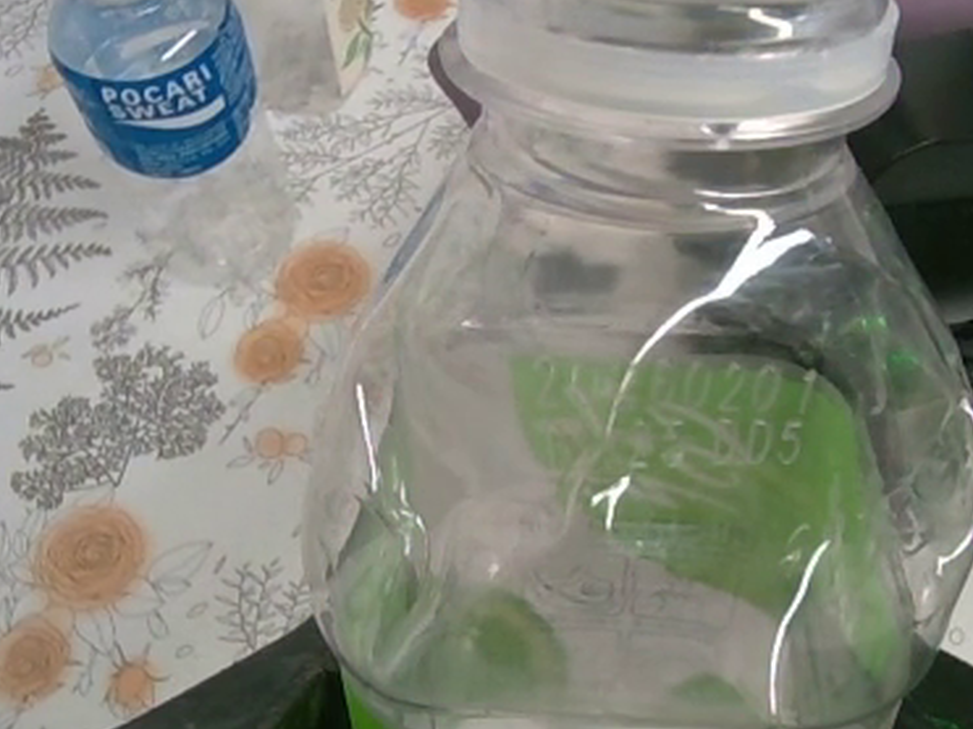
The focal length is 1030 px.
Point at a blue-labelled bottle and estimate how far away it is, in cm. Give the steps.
Location: (150, 51)
Edge pixels: (88, 121), (246, 38)
Size in pixels = sqrt((246 - 88)^2 + (121 - 38)^2) = 178 px
Real size ≈ 6.1 cm
Depth = focal length * real size / size in pixels = 1030 * 6.1 / 178 = 35.3 cm
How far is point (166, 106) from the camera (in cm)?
34.6
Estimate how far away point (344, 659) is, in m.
0.090
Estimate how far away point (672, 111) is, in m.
0.074
